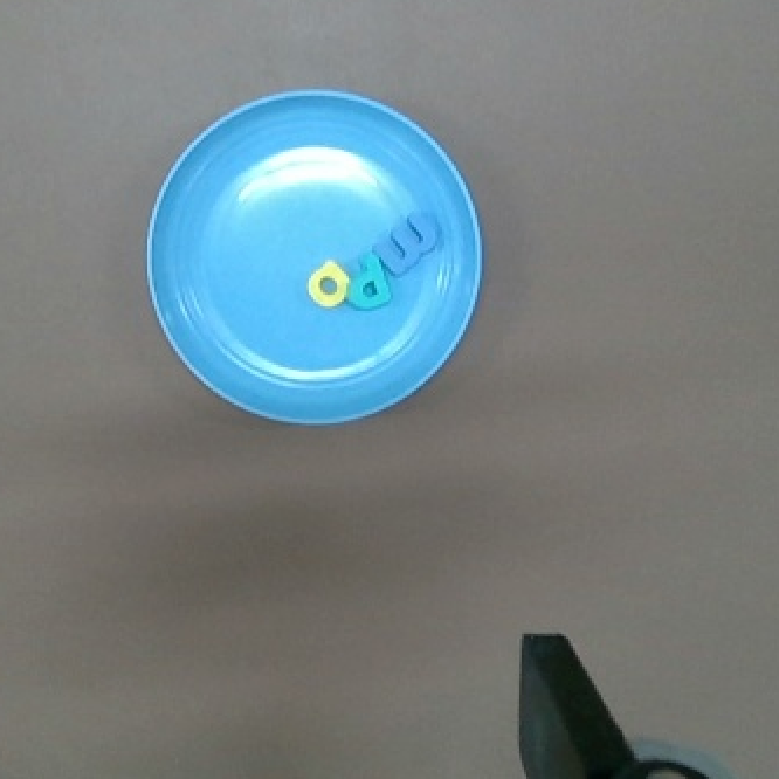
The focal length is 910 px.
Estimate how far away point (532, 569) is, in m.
0.591
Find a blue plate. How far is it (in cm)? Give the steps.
Location: (249, 209)
Endpoints: (146, 257), (483, 257)
Size in pixels = 483 − 146 = 337 px
Real size ≈ 19.9 cm
Distance from the camera = focal length × real size ÷ size in pixels = 910 × 19.9 ÷ 337 = 53.7 cm
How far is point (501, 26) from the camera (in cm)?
54.6
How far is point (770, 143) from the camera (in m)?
0.557
